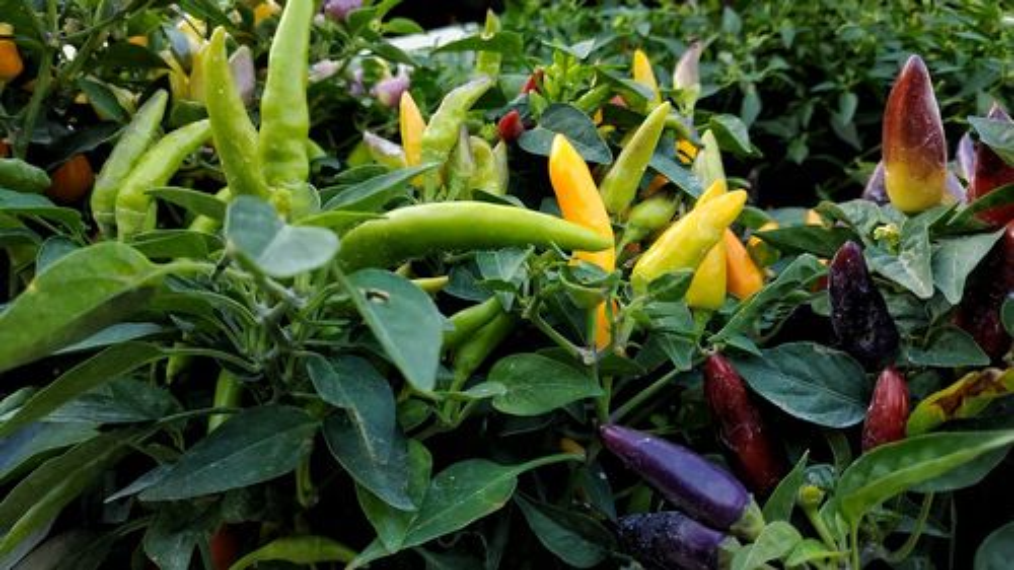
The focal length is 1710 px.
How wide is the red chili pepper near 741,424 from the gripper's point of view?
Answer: 1.1 centimetres
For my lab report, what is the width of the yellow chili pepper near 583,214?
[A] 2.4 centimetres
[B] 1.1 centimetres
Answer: [B] 1.1 centimetres
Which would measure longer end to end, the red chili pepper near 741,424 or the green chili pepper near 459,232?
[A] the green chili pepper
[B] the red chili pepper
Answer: [A] the green chili pepper
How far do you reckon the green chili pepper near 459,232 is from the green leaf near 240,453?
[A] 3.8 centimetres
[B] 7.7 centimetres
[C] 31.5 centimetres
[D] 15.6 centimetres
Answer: [B] 7.7 centimetres
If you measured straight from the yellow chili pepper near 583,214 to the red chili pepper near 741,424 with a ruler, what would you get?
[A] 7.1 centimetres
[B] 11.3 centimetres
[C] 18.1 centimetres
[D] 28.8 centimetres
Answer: [A] 7.1 centimetres
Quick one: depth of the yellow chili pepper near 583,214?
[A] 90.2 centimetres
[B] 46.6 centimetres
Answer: [B] 46.6 centimetres
